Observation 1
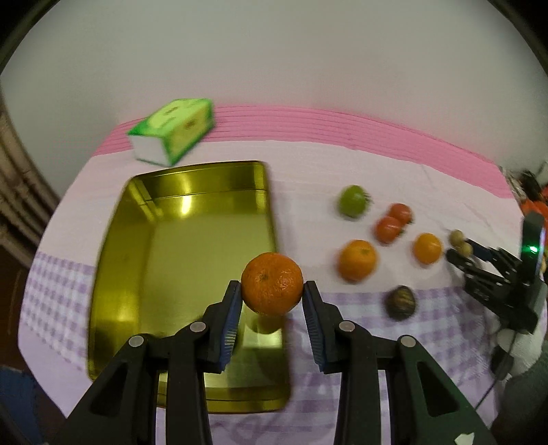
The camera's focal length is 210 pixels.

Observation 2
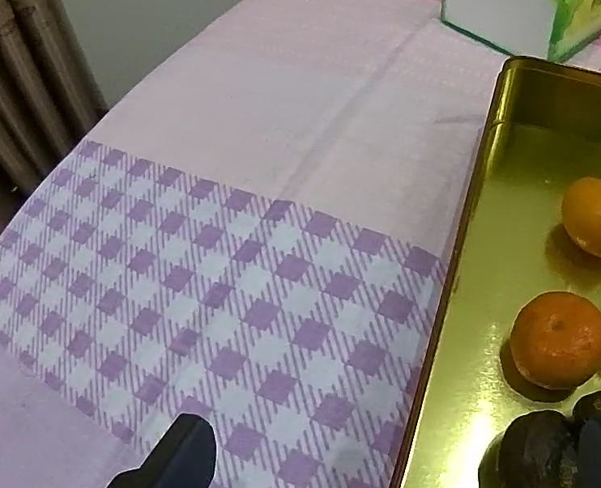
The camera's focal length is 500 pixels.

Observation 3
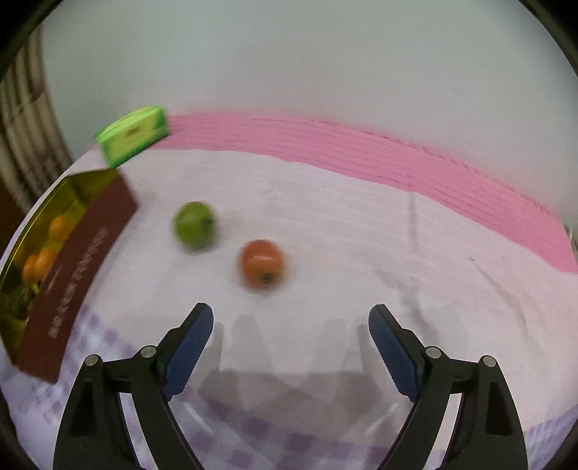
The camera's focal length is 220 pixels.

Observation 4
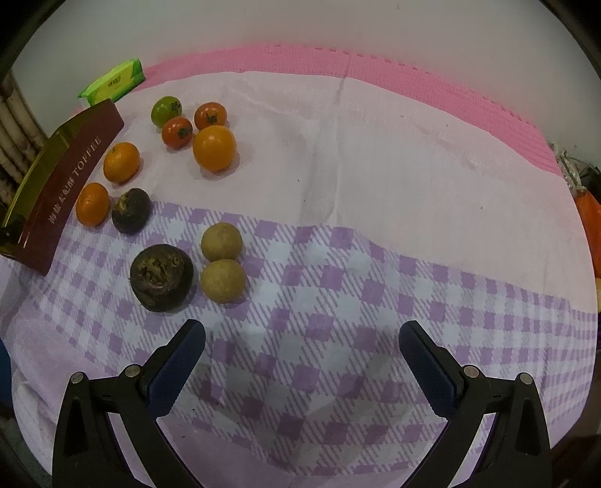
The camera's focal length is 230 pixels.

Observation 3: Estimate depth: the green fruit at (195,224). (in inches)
6.3 inches
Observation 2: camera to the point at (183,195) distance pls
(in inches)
10.9 inches
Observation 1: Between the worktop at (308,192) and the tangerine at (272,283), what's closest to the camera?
the tangerine
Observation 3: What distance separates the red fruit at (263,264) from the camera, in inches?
5.5 inches
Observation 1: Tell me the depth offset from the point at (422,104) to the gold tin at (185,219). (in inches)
-3.9 inches
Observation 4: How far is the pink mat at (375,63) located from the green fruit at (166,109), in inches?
12.7 inches
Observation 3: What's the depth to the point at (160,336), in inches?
5.2 inches
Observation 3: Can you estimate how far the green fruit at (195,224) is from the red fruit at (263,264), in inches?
2.5 inches
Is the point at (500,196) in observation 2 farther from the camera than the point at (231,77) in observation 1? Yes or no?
no
